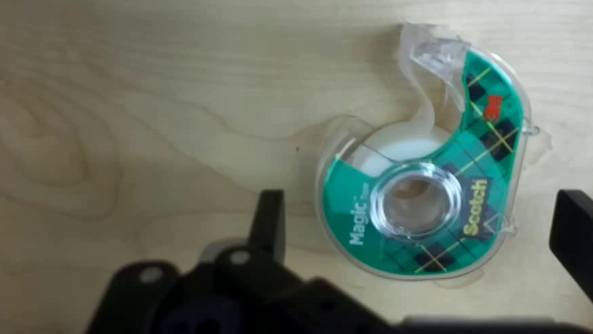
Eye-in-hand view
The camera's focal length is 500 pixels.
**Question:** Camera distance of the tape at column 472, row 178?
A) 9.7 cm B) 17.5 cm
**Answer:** B) 17.5 cm

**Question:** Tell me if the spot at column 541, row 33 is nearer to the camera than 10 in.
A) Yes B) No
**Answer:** A) Yes

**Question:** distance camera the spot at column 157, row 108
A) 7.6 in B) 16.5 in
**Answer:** A) 7.6 in

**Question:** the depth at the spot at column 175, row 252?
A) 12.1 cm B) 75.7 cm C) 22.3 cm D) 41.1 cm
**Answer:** C) 22.3 cm

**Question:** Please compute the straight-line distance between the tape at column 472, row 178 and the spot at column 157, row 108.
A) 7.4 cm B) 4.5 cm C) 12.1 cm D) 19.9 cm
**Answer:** C) 12.1 cm

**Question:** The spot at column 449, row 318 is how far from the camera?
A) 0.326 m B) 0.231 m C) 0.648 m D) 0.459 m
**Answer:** B) 0.231 m

